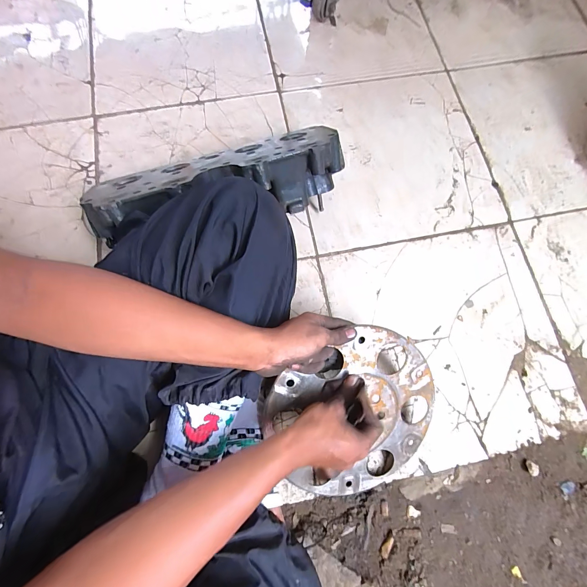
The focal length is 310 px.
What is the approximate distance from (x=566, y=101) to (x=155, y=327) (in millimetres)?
963

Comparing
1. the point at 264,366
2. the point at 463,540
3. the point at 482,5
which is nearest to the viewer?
the point at 264,366

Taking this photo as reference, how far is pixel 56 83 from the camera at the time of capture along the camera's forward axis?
2.165 feet

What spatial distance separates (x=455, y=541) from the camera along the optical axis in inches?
18.66

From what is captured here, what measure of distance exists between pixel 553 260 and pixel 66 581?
32.65 inches

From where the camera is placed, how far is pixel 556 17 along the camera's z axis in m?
0.74

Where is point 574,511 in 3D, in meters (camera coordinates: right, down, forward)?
(0.451, 0.350, 0.492)

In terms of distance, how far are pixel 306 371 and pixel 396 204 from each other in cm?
40.5

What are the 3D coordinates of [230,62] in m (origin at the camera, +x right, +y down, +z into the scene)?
(-0.148, -0.546, 0.723)

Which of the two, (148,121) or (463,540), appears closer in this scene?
(463,540)

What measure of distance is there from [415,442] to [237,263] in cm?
40.0

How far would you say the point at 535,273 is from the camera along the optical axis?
592 mm

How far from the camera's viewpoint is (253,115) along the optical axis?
2.226 feet

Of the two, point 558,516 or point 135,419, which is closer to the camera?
point 135,419

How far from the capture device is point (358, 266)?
0.59 m

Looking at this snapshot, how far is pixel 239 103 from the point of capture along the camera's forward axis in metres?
0.69

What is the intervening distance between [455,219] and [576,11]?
2.195 feet

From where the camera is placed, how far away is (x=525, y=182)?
639 millimetres

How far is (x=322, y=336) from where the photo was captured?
14.81 inches

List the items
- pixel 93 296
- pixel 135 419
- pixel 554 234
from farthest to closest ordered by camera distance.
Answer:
1. pixel 554 234
2. pixel 135 419
3. pixel 93 296

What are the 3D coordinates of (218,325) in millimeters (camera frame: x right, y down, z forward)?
(-84, 35, 340)

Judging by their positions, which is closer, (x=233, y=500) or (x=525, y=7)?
(x=233, y=500)

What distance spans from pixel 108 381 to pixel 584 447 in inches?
29.38
